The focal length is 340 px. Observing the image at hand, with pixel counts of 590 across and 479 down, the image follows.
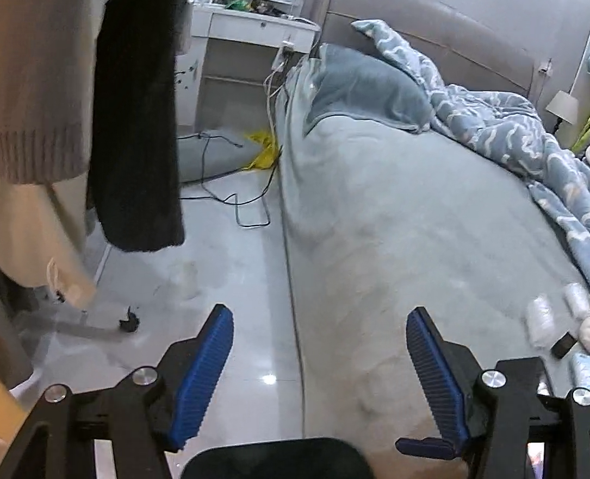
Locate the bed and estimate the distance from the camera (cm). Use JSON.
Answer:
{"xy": [404, 214], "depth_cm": 51.2}

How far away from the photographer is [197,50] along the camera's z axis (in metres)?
1.288

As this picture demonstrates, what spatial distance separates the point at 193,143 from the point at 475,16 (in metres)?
1.817

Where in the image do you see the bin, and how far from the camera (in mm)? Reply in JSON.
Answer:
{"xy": [322, 464], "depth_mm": 319}

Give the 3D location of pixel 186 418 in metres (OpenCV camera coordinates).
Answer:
(-0.027, 0.044, 0.071)

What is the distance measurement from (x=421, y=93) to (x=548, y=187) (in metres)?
0.533

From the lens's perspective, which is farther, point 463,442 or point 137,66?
point 137,66

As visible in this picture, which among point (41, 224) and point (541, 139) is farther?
point (541, 139)

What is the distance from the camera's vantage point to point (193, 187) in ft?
4.068

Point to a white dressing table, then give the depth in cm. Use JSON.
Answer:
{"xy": [257, 24], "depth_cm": 125.4}

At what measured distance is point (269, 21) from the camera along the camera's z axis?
1255 millimetres

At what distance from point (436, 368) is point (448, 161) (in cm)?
84.2

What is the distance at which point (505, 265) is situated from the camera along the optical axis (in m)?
0.437

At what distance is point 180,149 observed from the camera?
1.242 metres

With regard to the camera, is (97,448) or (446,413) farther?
(97,448)

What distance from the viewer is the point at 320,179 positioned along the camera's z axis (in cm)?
76.7

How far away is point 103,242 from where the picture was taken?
866mm

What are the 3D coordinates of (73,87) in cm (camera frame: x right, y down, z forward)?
(-16.8, -11.0, 19.0)

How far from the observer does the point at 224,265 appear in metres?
0.951

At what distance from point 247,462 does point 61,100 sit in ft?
1.257
